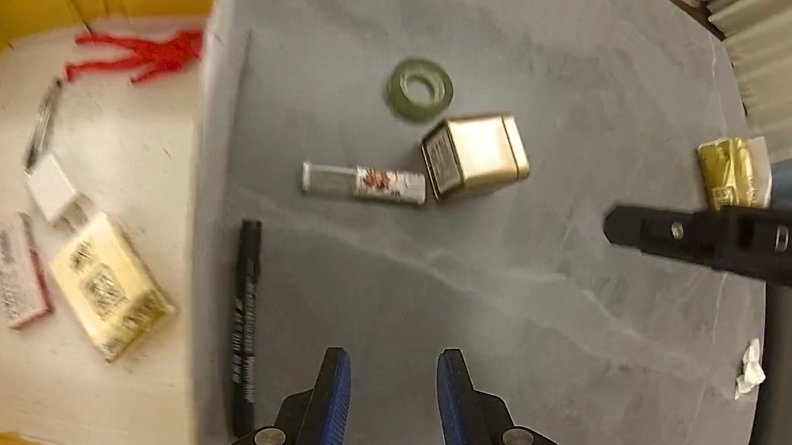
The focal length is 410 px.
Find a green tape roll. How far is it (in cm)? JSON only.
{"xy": [421, 87], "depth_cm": 29.0}
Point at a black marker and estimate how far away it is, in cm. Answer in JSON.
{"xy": [245, 322], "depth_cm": 23.3}
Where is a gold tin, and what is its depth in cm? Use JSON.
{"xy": [475, 156], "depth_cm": 23.6}
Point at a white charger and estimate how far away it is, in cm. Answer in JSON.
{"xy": [51, 196], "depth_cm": 20.7}
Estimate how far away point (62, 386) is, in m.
0.198
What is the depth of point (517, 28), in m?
0.324
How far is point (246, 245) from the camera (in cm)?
23.5
